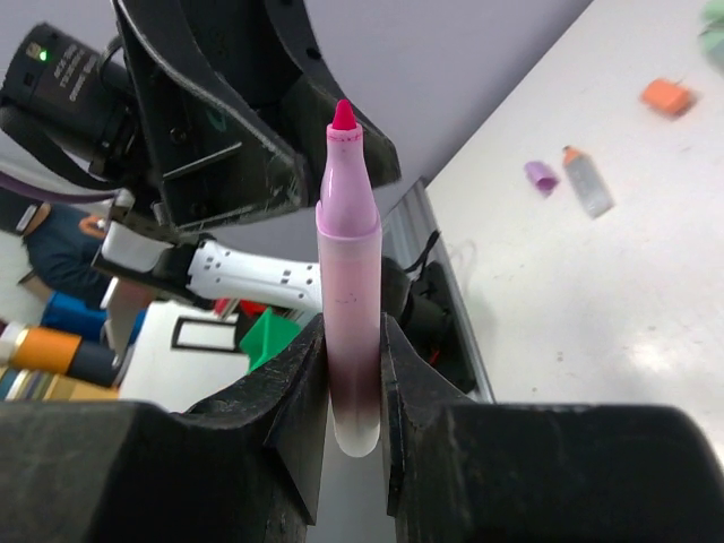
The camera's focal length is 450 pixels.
pixel (x=33, y=517) vs pixel (x=170, y=17) nearer: Pixel (x=33, y=517)
pixel (x=283, y=80) z-depth: 19.2cm
excess range of pixel (x=688, y=387) relative to pixel (x=502, y=467): 28.7cm
